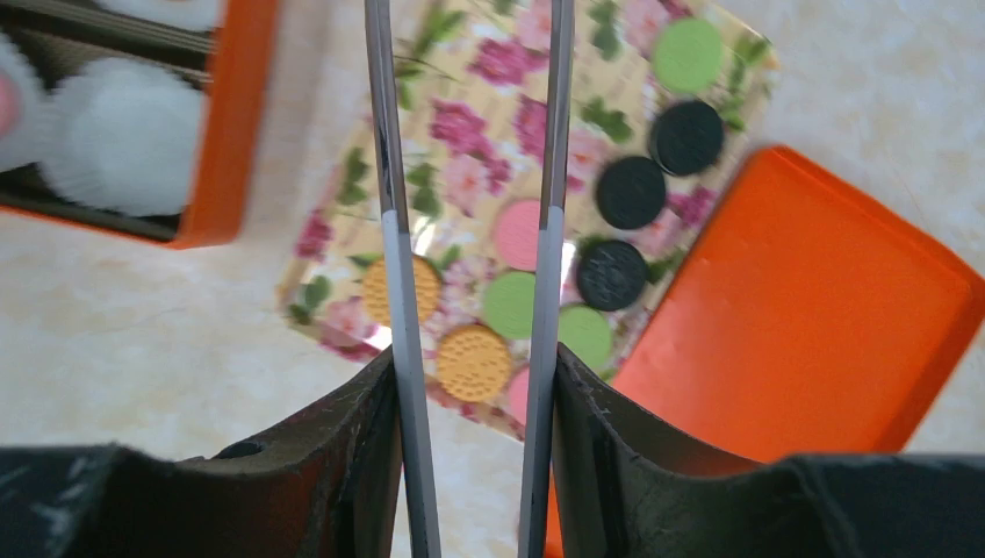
[request] If the green cookie at pixel <685, 58> tows the orange cookie at pixel <473, 353> behind it, which way is the pair heading in the image, left or right?
[reply] right
[request] If the photo is rotated 90 degrees clockwise, which ends up farther right: the green cookie at pixel <685, 58> or the orange cookie at pixel <473, 353>?
[reply] the green cookie
[request] Is the strip of image to the left of the green cookie at pixel <685, 58> wider than the strip to its right?
[reply] yes
